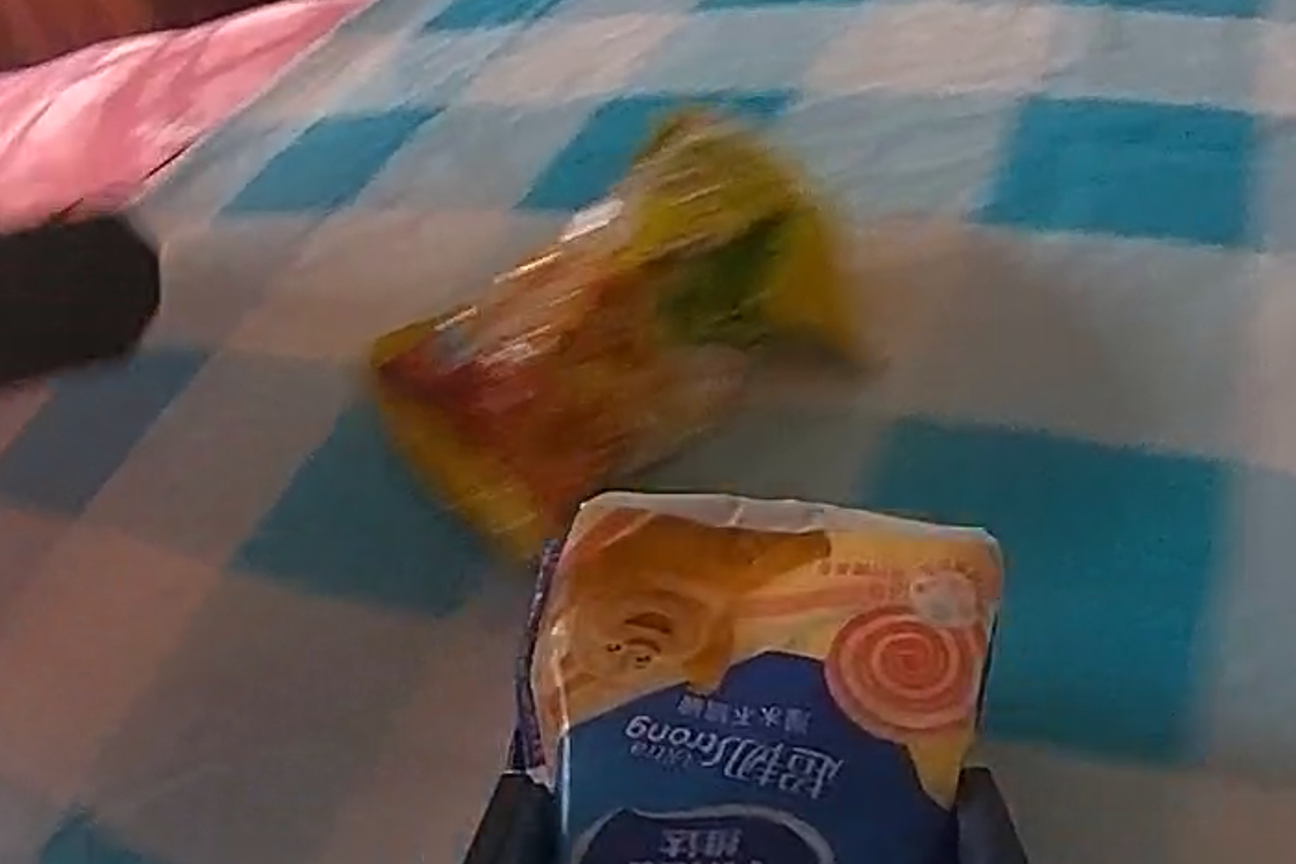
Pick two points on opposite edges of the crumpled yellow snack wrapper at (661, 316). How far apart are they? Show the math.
Physical size ~ 8.5 cm
Opposite edges: (432, 493), (819, 195)
Apparent size = sqrt((819 - 432)**2 + (493 - 195)**2) = 488 px
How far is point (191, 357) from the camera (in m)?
0.256
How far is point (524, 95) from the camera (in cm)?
31.1
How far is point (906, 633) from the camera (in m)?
0.121
